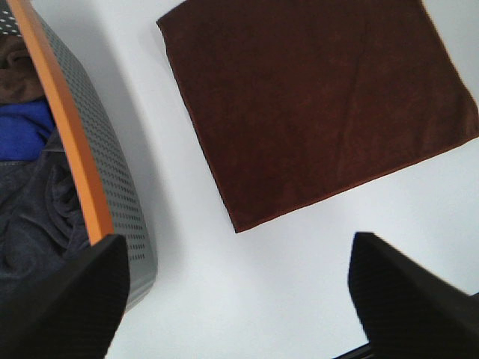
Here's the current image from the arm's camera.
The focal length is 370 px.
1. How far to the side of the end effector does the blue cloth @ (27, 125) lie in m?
Looks like 0.231 m to the left.
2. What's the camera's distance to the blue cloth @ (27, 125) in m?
Approximately 0.416 m.
